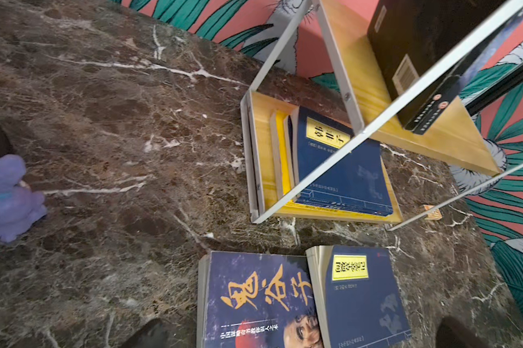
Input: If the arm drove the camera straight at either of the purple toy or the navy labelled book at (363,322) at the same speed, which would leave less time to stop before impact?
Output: the purple toy
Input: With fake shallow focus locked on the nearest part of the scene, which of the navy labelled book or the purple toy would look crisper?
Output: the purple toy
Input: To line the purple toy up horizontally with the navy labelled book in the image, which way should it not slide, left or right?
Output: left
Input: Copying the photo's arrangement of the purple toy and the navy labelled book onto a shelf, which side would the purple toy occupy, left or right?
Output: left
